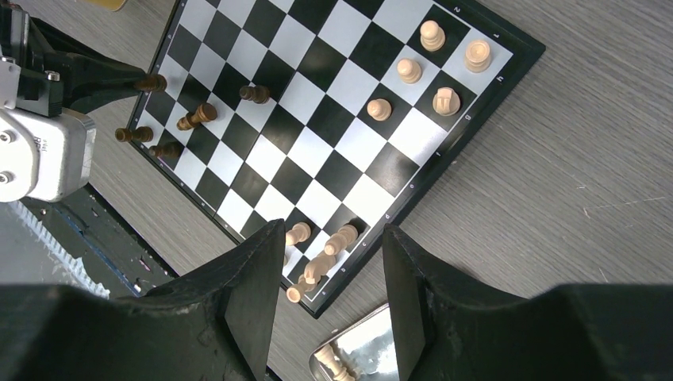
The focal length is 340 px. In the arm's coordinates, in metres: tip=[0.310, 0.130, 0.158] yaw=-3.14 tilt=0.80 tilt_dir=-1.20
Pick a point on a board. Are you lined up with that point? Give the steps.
Board: at (295, 160)
Going straight down, the gripper lands at: (393, 190)
Offset right in the image ~ -0.086 m
Offset up in the image ~ 0.021 m
Image right, in the arm's axes = (cos(yaw), sin(yaw)) = (cos(-3.14), sin(-3.14)) = (-1.000, -0.002)
Image up, in the arm's axes = (-sin(yaw), cos(yaw)) = (0.002, -1.000)
Move = offset right * image right + offset up * image up = -0.086 * (-1.000, -0.002) + 0.021 * (0.002, -1.000) = (0.086, -0.021) m
New position = tip + move = (0.310, 0.130) + (0.086, -0.021) = (0.396, 0.109) m
Distance to move = sqrt(0.086**2 + (-0.021)**2) = 0.089 m
Lined up (within 0.02 m)? 0.089 >= 0.02, so no
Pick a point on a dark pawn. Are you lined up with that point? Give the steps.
Dark pawn: at (258, 93)
Going straight down, the gripper lands at: (393, 190)
Offset right in the image ~ -0.112 m
Offset up in the image ~ 0.077 m
Image right, in the arm's axes = (cos(yaw), sin(yaw)) = (cos(-3.14), sin(-3.14)) = (-1.000, -0.002)
Image up, in the arm's axes = (-sin(yaw), cos(yaw)) = (0.002, -1.000)
Move = offset right * image right + offset up * image up = -0.112 * (-1.000, -0.002) + 0.077 * (0.002, -1.000) = (0.112, -0.077) m
New position = tip + move = (0.310, 0.130) + (0.112, -0.077) = (0.422, 0.053) m
Distance to move = sqrt(0.112**2 + (-0.077)**2) = 0.136 m
Lined up (within 0.02 m)? 0.136 >= 0.02, so no
